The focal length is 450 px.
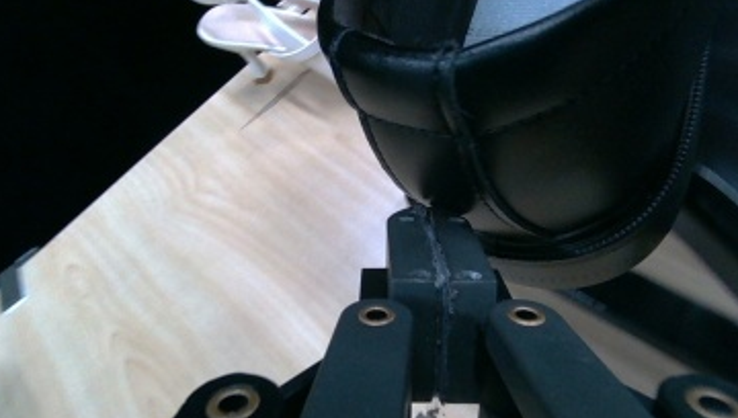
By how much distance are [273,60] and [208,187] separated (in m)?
0.152

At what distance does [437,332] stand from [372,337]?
1.9cm

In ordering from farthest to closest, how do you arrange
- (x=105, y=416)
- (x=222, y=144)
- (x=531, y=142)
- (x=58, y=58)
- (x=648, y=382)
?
(x=58, y=58), (x=222, y=144), (x=105, y=416), (x=648, y=382), (x=531, y=142)

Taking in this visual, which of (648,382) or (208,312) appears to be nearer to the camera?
(648,382)

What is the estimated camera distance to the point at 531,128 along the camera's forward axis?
0.077 m

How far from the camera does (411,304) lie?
8.1cm

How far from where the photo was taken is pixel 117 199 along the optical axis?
411mm

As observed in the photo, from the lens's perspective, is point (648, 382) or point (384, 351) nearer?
point (384, 351)

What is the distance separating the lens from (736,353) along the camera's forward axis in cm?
18.9

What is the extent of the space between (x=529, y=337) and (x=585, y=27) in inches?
1.85

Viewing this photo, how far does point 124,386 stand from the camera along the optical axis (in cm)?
30.1

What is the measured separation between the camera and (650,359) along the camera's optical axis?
0.208 metres

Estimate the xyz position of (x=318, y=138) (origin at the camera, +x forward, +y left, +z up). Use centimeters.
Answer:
(36.8, 4.1, 5.8)

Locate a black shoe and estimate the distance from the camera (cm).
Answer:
(527, 130), 7.7 cm

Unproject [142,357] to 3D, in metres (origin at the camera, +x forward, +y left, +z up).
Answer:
(0.308, 0.156, -0.102)

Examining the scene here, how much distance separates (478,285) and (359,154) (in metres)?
0.272

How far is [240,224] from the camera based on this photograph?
345 millimetres

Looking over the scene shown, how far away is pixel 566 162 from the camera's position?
0.275 feet
